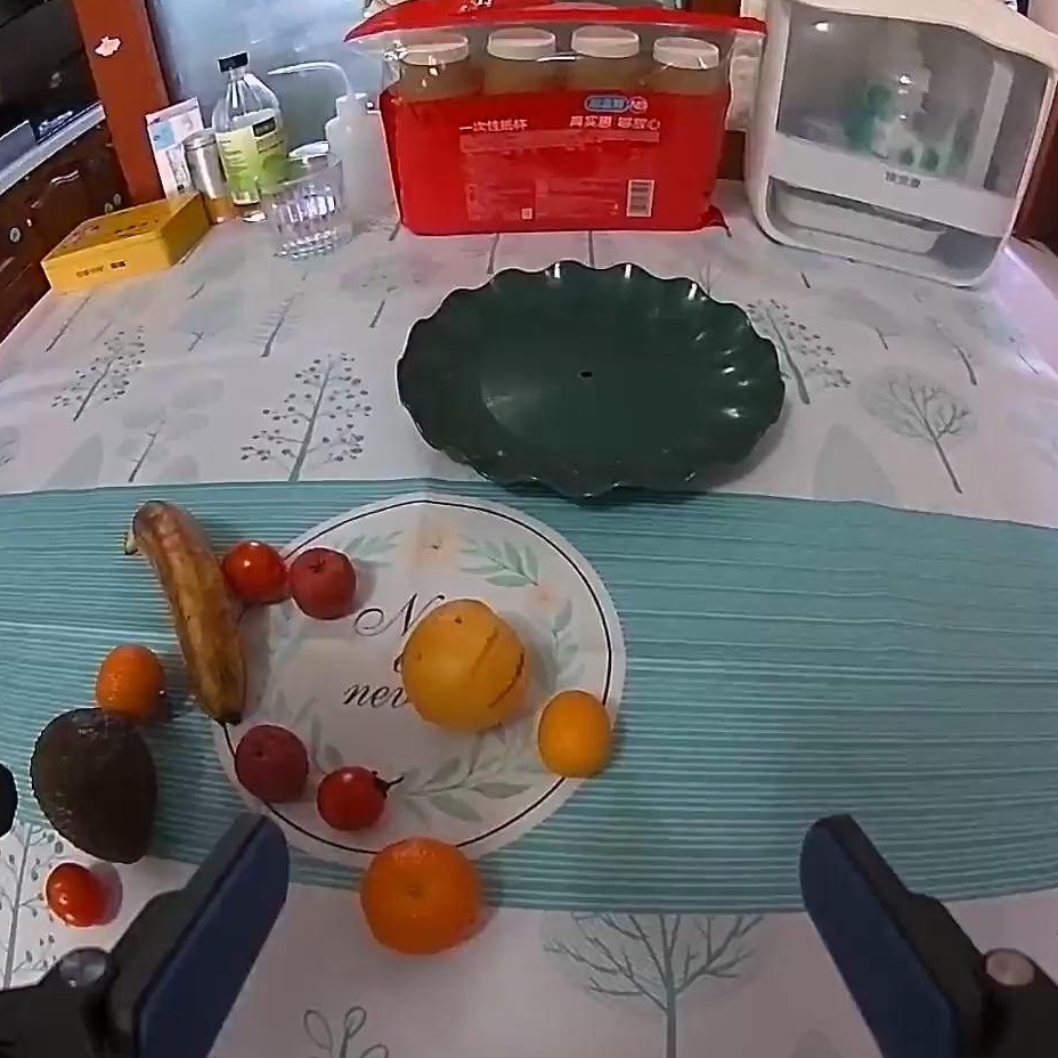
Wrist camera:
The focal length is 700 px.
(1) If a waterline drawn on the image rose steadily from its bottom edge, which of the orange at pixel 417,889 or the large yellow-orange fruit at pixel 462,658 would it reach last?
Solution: the large yellow-orange fruit
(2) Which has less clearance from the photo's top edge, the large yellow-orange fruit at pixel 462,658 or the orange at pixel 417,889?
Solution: the large yellow-orange fruit
